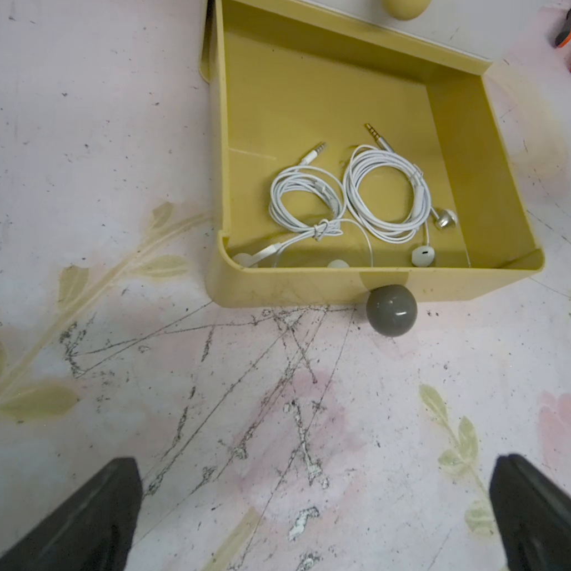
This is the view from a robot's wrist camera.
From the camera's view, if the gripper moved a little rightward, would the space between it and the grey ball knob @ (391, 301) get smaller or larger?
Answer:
smaller
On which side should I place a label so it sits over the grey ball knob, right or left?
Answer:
right
